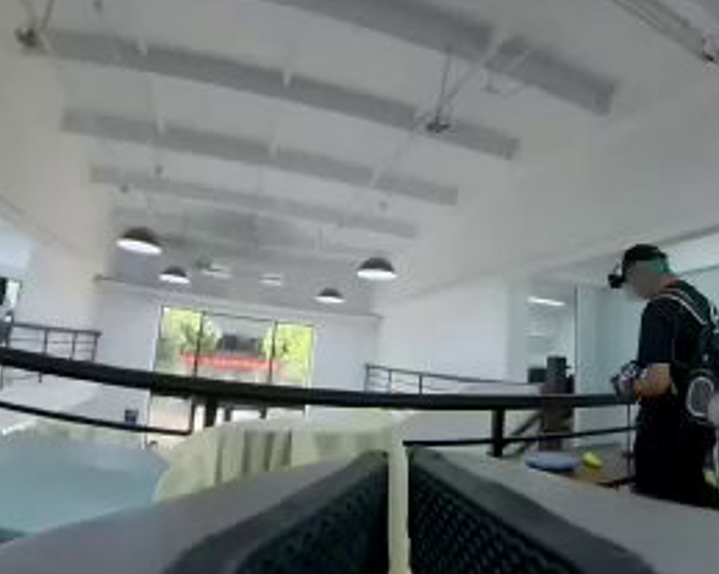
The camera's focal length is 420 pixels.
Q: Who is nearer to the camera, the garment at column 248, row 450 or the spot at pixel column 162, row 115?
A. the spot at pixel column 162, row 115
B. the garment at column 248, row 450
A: B. the garment at column 248, row 450
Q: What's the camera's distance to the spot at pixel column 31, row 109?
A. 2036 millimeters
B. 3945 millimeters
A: B. 3945 millimeters
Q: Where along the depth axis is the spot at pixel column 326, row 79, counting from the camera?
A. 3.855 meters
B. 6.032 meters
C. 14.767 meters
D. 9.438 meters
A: A. 3.855 meters
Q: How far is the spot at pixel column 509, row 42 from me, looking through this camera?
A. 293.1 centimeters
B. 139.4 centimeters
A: A. 293.1 centimeters
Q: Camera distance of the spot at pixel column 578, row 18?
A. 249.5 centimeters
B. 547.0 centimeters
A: A. 249.5 centimeters
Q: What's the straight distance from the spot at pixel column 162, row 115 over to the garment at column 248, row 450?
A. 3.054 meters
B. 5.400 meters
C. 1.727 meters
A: B. 5.400 meters
